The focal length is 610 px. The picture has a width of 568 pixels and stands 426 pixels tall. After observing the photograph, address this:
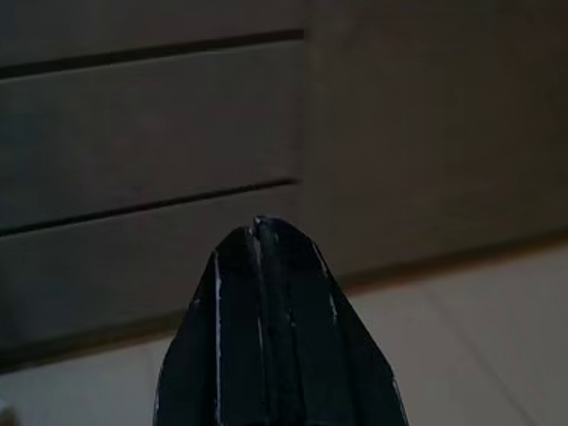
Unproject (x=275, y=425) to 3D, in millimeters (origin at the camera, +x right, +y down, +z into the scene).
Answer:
(-1, 23, 70)

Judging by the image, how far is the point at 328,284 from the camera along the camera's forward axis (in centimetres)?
8.8

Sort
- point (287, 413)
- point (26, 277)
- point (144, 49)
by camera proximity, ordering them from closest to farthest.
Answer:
point (287, 413)
point (144, 49)
point (26, 277)

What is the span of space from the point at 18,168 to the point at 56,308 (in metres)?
0.285

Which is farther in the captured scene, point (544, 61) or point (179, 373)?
point (544, 61)

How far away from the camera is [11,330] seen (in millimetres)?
976

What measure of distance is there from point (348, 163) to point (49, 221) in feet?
1.555

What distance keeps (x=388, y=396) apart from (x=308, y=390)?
0.011 m

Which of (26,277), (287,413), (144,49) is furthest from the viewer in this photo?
(26,277)

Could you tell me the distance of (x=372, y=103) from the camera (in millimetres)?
941

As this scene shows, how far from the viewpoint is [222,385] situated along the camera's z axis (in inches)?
2.85

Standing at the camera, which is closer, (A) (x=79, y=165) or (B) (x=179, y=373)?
(B) (x=179, y=373)

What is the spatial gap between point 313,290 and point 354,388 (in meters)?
0.015

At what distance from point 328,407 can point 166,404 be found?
0.74 inches

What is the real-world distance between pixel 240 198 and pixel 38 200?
30.9 cm

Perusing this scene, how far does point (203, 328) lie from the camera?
84 millimetres

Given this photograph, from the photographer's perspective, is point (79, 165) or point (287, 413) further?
point (79, 165)

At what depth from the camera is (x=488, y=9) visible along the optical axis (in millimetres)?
907

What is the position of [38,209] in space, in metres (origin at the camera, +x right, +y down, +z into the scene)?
(-0.352, -0.004, 0.848)

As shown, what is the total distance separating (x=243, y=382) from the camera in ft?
0.239

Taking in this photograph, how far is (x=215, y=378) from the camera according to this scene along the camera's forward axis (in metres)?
0.075

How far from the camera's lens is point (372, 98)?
935 mm

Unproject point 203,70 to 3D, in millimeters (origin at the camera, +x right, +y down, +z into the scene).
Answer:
(-109, -193, 807)
